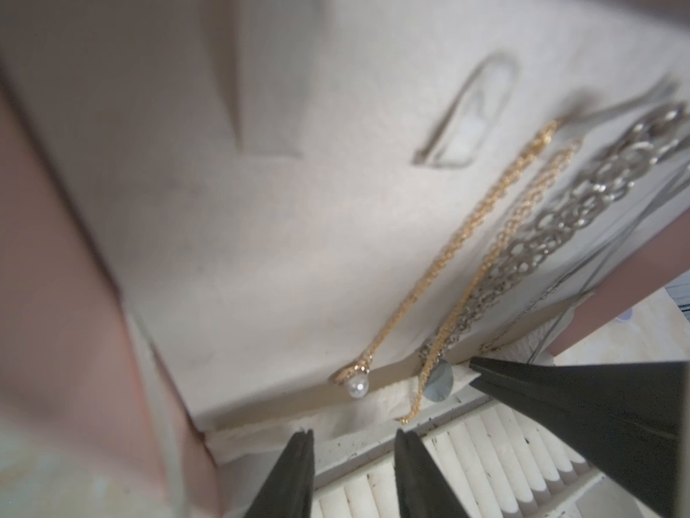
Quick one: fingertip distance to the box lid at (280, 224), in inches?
3.0 in.
